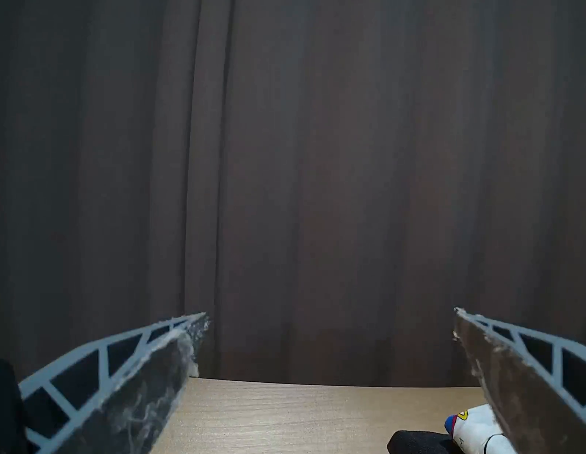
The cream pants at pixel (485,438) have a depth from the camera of 19.0 cm.
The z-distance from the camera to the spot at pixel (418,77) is 82.2 cm.
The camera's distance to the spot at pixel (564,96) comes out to 79.1 cm.
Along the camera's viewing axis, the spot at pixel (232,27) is 80.0 cm out.
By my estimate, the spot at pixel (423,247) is 88.6 cm from the camera.
